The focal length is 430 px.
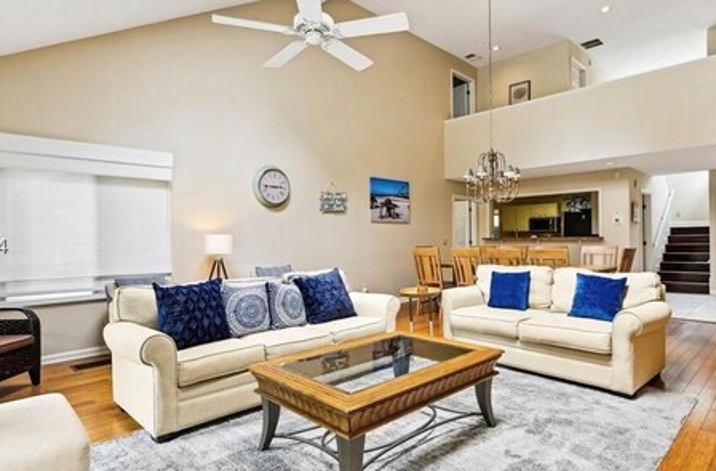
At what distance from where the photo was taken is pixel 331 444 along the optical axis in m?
2.41

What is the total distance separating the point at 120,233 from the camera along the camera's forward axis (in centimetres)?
475

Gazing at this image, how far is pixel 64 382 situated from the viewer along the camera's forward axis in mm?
3703

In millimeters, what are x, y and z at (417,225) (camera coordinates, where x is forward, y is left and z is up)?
(7709, -1101, 165)

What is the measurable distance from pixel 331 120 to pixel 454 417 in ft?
16.2

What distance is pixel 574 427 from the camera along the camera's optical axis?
99.5 inches

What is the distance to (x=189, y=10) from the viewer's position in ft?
16.0

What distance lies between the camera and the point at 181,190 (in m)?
5.11

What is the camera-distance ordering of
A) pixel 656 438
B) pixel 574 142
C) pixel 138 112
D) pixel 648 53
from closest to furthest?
pixel 656 438 < pixel 138 112 < pixel 574 142 < pixel 648 53

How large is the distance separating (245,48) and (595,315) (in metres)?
5.02

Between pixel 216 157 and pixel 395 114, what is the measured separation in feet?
10.9

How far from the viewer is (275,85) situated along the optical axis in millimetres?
5912

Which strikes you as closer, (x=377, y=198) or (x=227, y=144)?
(x=227, y=144)

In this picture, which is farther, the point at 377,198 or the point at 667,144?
the point at 377,198

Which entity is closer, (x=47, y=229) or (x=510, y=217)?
(x=47, y=229)

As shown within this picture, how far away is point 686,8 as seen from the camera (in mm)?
6408

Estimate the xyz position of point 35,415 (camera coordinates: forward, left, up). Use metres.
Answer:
(1.79, 1.29, -0.73)

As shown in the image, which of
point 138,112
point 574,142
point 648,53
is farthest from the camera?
point 648,53

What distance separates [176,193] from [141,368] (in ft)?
9.33

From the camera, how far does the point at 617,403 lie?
9.40 feet

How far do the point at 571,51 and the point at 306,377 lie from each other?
7992mm

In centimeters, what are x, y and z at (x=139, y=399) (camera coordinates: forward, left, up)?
(267, 132, -101)

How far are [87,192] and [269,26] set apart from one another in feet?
8.95
